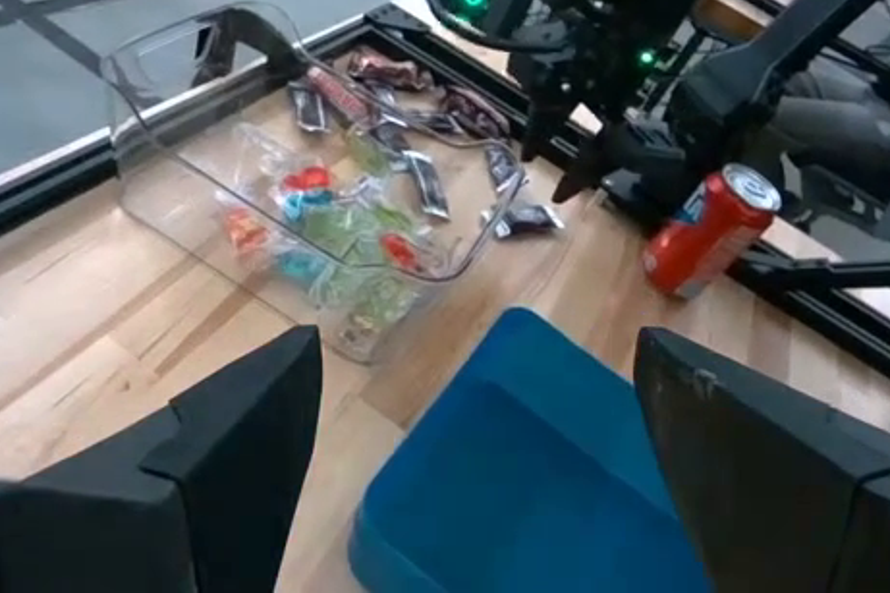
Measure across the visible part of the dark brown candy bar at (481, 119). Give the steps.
Real size ≈ 8.4 cm
Edges: (446, 88), (502, 138)
Size in the image = √((502 - 446)² + (138 - 88)²) = 75 px
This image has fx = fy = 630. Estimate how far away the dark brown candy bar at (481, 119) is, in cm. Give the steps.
Depth = focal length · real size / size in the image = 630 · 8.4 / 75 = 70.6 cm
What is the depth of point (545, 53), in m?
0.43
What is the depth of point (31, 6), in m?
1.93
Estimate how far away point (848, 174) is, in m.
1.92
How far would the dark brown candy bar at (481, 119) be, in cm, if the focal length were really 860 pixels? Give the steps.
Depth = focal length · real size / size in the image = 860 · 8.4 / 75 = 96.3 cm
